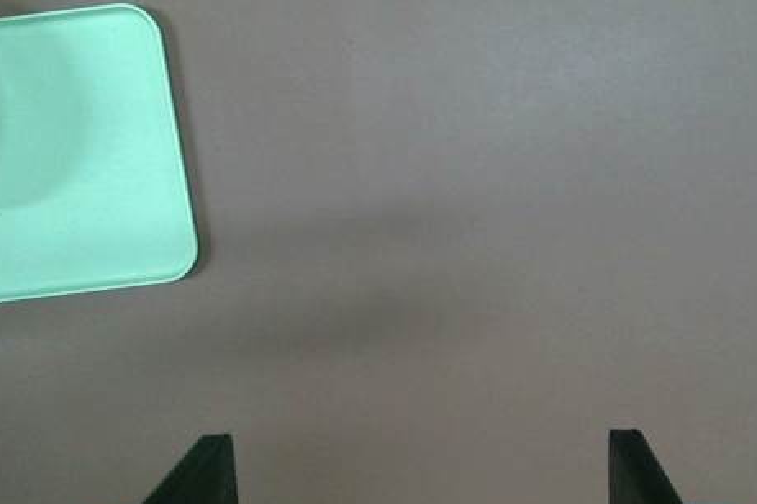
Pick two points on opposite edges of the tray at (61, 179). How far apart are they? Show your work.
True span ≈ 26.5 cm
Opposite edges: (36, 15), (69, 291)
Span in pixels = sqrt((69 - 36)^2 + (291 - 15)^2) = 278 px
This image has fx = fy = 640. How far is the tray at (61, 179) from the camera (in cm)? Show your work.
Depth = focal length * true span / span in pixels = 640 * 26.5 / 278 = 61.0 cm
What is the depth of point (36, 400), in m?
0.639
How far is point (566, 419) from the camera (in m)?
0.639
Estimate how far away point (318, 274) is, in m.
0.621
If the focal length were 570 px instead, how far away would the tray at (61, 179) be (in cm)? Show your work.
Depth = focal length * true span / span in pixels = 570 * 26.5 / 278 = 54.3 cm
